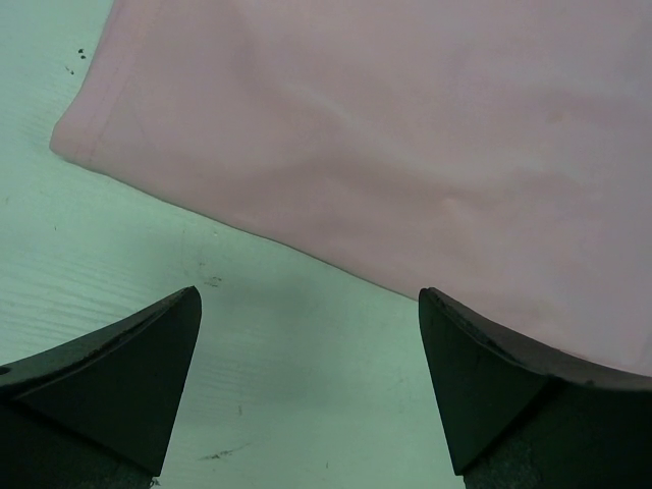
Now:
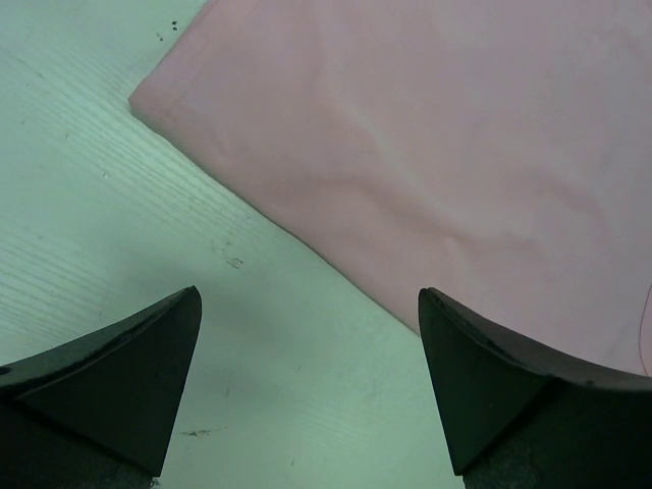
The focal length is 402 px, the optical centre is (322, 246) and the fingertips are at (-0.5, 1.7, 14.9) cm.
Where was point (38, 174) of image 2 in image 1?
out of view
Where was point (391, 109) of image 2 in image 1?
[347, 72]
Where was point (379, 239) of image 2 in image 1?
[365, 220]
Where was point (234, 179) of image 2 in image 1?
[188, 197]
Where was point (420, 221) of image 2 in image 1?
[408, 189]
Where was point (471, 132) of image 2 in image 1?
[450, 70]
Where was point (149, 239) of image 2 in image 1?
[118, 280]
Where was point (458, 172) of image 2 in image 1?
[444, 121]
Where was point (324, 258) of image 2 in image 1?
[308, 254]
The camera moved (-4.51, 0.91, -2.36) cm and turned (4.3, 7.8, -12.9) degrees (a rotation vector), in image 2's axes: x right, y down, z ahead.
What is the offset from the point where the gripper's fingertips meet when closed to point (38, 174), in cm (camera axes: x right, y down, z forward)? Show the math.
In image 1: out of view, so can't triangulate
Depth by eye ≈ 19.4 cm
Right of the camera ≈ -13.9 cm
Down from the camera ≈ -3.5 cm
From the fingertips = (right, down, depth) − fingertips = (-13.9, -3.5, 19.4) − (-0.5, 1.7, 14.9) = (-13.4, -5.2, 4.5) cm
Between the fingers? no
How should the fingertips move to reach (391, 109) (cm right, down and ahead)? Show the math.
In image 1: (347, 72)
Lens distortion: small
With the camera's turn undone = (347, 72) rotated by (-4.3, -7.8, 12.9) degrees = (326, 111)
Shift in x = 326 − 391 = -65 px
Pixels from centre = 326 − 322 = 4 px
Depth = (focal length × move right − pixels from centre × move ahead) ÷ shift = (402 × (-4.51) − 4 × (-2.36)) ÷ (-65) = (-1813.02 − (-9.44)) ÷ (-65) = -1803.58 ÷ (-65) = 27.7 cm
Right of the camera = (x − centre x) × depth ÷ focal length = (391 − 322) × 27.7 ÷ 402 = 4.8 cm
Down from the camera = (y − centre y) × depth ÷ focal length = (109 − 246) × 27.7 ÷ 402 = -9.4 cm
From the fingertips = (right, down, depth) − fingertips = (4.8, -9.4, 27.7) − (-0.5, 1.7, 14.9) = (5.3, -11.1, 12.8) cm
Between the fingers? no
